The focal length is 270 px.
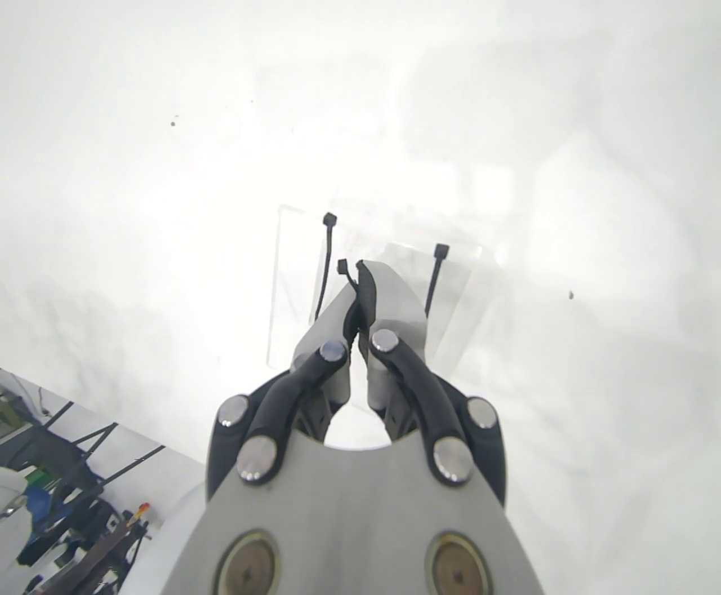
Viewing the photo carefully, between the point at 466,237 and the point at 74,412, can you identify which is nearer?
the point at 466,237

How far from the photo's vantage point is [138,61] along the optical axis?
144mm

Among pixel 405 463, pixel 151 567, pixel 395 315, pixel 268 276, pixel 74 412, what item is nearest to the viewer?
pixel 405 463

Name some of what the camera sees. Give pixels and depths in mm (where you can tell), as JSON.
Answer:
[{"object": "spare tie", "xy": [326, 260]}, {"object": "white bench", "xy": [114, 168], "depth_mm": 182}, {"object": "clear stand", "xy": [281, 293]}]

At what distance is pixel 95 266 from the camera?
234 mm

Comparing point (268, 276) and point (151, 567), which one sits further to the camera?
point (151, 567)

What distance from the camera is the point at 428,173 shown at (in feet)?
0.398

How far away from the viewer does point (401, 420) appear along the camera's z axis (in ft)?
0.238

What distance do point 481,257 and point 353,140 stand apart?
87 mm

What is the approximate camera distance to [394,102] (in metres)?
0.114

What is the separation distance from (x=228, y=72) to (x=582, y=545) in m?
0.371

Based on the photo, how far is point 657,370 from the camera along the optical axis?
0.404 ft

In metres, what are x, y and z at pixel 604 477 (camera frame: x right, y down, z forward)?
(0.145, 0.117, 0.153)

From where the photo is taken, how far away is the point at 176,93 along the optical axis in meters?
0.145

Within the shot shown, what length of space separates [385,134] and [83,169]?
0.788 ft

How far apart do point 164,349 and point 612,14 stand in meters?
0.361

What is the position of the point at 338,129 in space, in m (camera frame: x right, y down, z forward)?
(-0.013, -0.077, 0.125)

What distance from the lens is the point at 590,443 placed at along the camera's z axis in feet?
0.485
